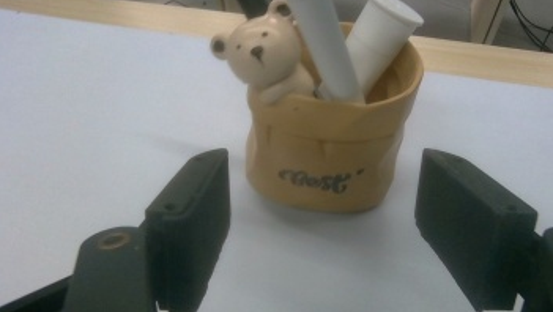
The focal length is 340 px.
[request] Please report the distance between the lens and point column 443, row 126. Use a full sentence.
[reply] Along the camera's viewing axis, point column 443, row 126 is 22.8 centimeters out.
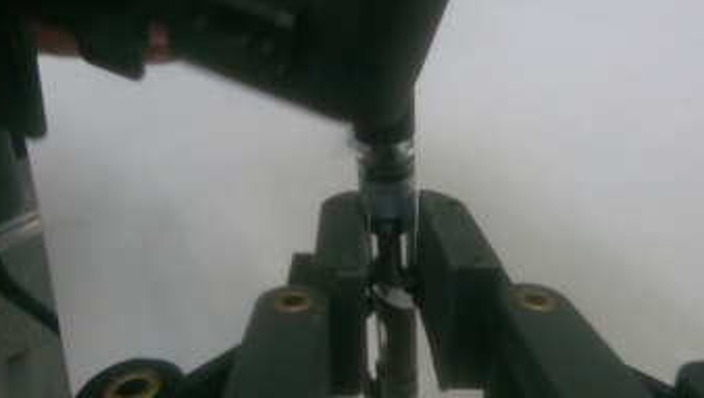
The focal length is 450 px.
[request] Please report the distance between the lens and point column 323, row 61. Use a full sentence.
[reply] Along the camera's viewing axis, point column 323, row 61 is 6.6 centimeters out.
